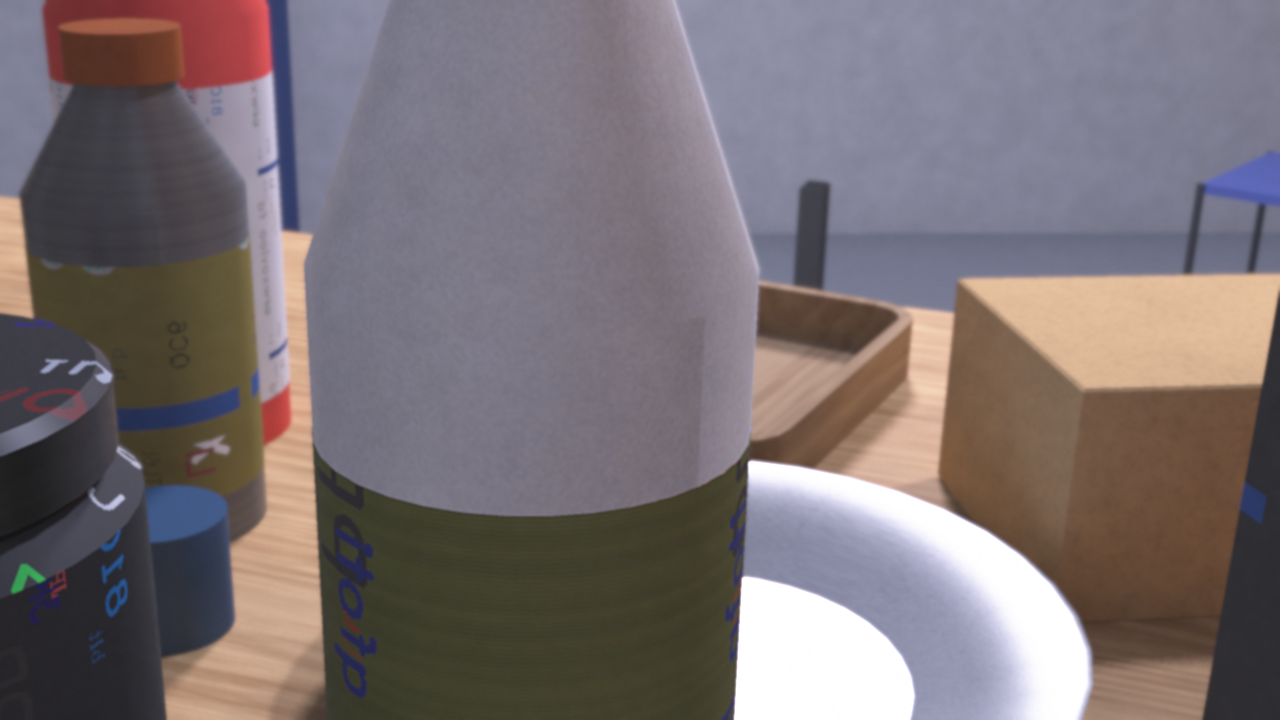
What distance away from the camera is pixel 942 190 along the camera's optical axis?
3.849 metres

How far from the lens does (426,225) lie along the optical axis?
173 mm

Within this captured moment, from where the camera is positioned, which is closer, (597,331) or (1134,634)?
(597,331)

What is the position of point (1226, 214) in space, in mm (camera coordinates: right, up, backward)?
(1548, 384, -3952)

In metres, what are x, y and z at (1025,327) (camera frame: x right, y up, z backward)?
(0.105, 0.009, -0.409)

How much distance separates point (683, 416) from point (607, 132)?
0.036 meters

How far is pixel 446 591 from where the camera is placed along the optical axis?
0.184m

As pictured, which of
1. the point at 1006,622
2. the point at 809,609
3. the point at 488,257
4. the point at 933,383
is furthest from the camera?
the point at 933,383

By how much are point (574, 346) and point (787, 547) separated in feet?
0.797

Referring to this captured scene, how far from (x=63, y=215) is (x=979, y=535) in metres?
0.247

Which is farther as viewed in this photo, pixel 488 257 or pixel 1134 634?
pixel 1134 634

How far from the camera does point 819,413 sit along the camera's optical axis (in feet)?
1.549

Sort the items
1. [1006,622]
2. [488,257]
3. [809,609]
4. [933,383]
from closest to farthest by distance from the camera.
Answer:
[488,257] → [1006,622] → [809,609] → [933,383]

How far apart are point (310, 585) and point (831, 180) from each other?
3.499m

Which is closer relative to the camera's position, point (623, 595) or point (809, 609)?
point (623, 595)

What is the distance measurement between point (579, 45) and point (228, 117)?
29.6cm

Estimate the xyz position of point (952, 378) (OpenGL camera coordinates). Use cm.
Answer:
(9.6, -0.6, -45.8)

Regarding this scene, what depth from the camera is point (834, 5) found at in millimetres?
3659

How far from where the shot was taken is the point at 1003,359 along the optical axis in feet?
1.366

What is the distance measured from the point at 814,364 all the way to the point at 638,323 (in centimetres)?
39.2

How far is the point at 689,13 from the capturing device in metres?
3.630

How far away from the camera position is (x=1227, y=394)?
14.59 inches

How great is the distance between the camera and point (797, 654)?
36.3 cm
